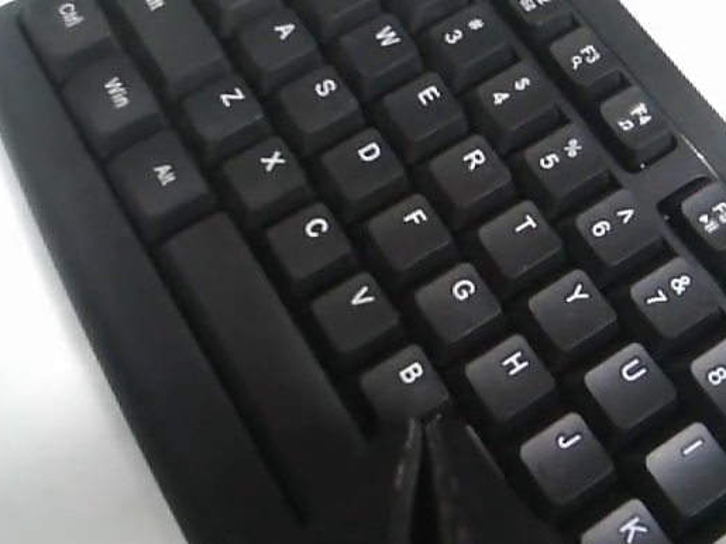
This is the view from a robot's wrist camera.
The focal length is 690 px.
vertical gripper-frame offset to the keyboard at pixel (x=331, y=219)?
40 mm up.

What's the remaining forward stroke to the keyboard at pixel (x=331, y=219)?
46 mm.

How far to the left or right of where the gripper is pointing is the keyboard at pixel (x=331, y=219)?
19 mm to the left.

